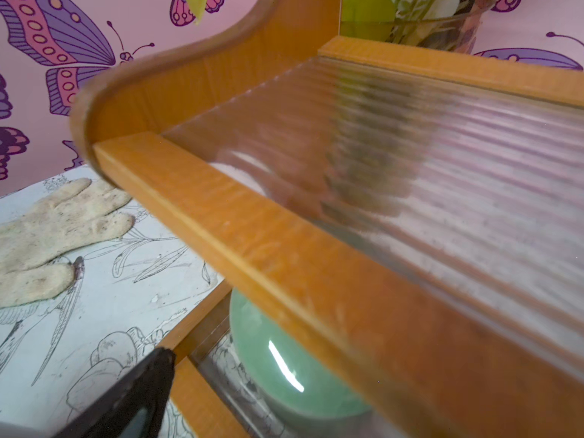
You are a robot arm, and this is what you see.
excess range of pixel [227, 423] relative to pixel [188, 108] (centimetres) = 3.3
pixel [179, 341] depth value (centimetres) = 16.2
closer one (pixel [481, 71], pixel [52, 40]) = pixel [481, 71]
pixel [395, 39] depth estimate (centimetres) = 17.6
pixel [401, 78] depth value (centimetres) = 17.6
